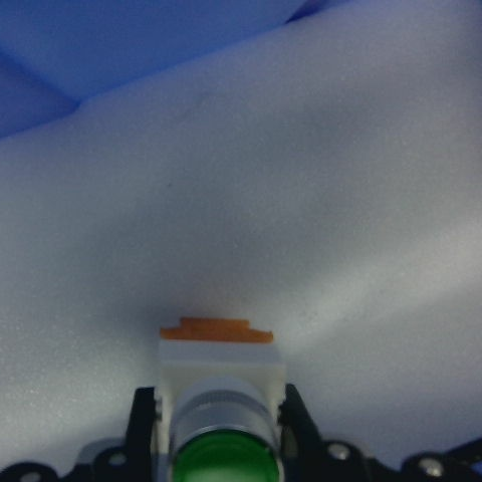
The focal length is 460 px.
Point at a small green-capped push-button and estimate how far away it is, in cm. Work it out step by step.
Location: (220, 456)
Opposite edges: (177, 455), (273, 455)
Size in the image = 273 - 177 = 96 px
True size ~ 2.5 cm
Depth = focal length * true size / size in the image = 460 * 2.5 / 96 = 12.0 cm
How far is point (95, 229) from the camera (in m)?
0.186
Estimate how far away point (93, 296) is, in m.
0.190
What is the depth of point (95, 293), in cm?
19.0
